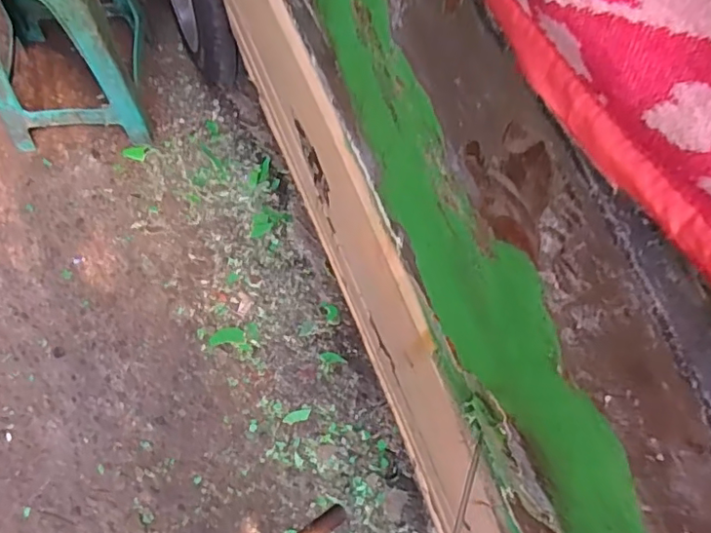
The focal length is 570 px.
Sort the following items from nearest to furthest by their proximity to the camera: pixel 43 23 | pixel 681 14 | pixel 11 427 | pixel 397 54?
1. pixel 681 14
2. pixel 397 54
3. pixel 11 427
4. pixel 43 23

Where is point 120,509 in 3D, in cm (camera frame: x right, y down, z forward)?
(-47.4, 48.9, 104.4)

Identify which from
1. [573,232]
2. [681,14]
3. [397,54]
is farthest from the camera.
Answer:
[397,54]

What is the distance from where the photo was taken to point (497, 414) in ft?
1.72

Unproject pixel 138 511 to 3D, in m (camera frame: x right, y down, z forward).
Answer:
(-0.438, 0.492, 1.049)

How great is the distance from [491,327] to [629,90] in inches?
9.59

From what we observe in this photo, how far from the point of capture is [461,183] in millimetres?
454

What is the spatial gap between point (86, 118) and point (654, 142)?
48.72 inches

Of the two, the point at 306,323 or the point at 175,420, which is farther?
the point at 306,323

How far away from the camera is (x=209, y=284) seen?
48.21 inches

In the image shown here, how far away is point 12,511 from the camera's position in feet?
3.34

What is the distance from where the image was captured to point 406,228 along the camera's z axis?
58.0 cm

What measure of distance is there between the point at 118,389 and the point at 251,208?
501mm

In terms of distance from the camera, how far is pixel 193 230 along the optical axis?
4.151 ft

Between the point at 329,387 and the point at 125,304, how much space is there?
1.572 feet

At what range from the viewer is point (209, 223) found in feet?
4.18

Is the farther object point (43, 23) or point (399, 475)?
point (43, 23)

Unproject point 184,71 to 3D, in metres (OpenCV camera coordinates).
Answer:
(-0.438, -0.485, 1.423)

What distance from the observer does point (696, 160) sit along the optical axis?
268 mm

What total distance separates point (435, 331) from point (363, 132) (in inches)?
8.57

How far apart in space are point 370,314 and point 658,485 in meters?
0.47

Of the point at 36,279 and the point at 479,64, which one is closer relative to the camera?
the point at 479,64

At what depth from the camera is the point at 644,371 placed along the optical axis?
0.34 metres
